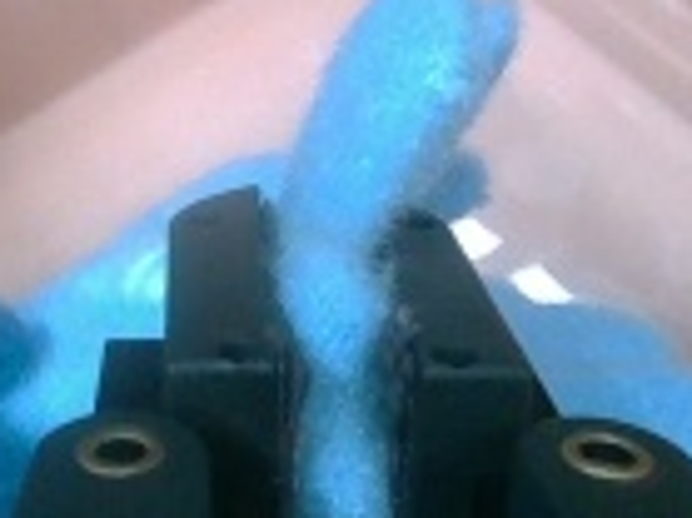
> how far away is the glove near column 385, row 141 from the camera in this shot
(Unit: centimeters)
10.7 cm.
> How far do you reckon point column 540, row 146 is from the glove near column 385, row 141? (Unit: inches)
4.9 in.
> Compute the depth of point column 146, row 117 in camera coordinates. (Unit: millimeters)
240 mm.
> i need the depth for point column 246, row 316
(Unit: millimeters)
85 mm.
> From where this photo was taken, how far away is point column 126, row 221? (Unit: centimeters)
22.8 cm.
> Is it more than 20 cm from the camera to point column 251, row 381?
No.
